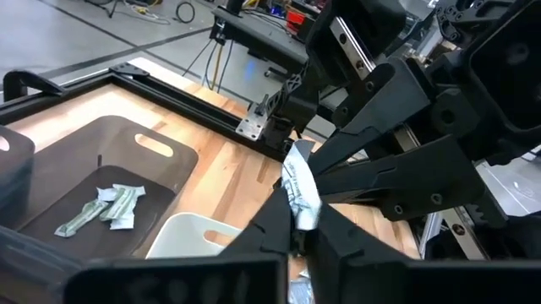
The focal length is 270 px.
Find the distance between the dark tray at pixel <161, 152> and the camera. Give it in millimeters. Just the number.
Answer:
389
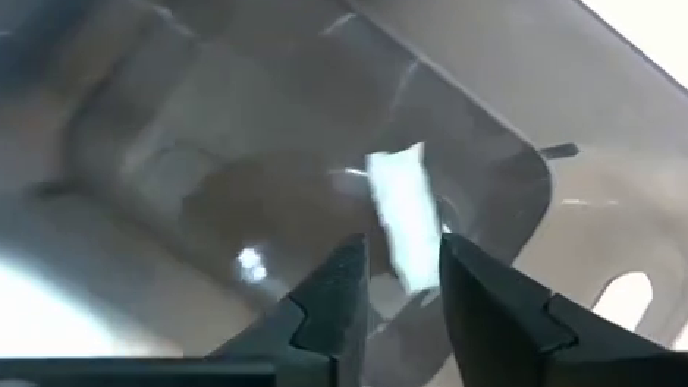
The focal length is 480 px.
Find the distance between the grey bin at pixel <606, 107> and the camera. Give it in millimeters. Just the number.
Answer:
202
